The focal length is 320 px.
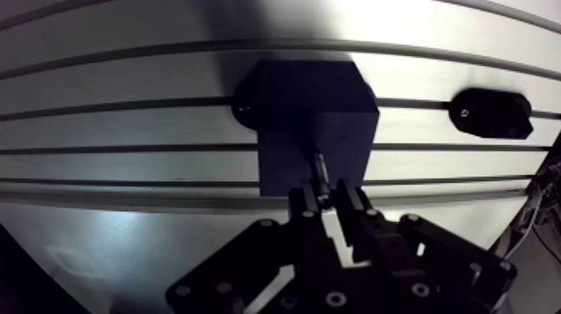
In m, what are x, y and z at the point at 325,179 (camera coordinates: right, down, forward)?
(0.033, 0.011, 0.183)

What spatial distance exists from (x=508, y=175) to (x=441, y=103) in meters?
0.177

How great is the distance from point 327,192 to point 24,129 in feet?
1.039

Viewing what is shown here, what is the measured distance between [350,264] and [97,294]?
49.0cm

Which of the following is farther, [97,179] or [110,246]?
[110,246]

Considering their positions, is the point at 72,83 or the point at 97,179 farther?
the point at 97,179

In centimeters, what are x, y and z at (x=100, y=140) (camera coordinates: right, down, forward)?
(-16.6, -1.9, 28.6)

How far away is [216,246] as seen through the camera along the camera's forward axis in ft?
1.286

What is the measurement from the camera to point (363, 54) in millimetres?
228

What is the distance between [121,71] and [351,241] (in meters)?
0.215

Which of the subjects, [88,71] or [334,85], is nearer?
[334,85]

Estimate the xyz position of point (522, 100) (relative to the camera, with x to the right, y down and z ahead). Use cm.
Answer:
(24.6, -5.8, 23.5)

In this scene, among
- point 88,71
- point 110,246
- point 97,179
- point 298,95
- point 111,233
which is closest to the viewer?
point 298,95

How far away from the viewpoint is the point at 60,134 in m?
0.279

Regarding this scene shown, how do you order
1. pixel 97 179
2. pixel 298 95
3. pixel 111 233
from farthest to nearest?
pixel 111 233
pixel 97 179
pixel 298 95

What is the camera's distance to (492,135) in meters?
0.239

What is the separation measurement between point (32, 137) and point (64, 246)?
0.213 m

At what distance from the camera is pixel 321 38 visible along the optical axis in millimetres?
220

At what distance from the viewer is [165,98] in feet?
0.837

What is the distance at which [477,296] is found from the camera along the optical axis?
0.296 ft

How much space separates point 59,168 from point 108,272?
23.5 centimetres

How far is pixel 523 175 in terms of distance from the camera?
1.070 ft

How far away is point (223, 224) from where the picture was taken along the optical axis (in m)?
0.355
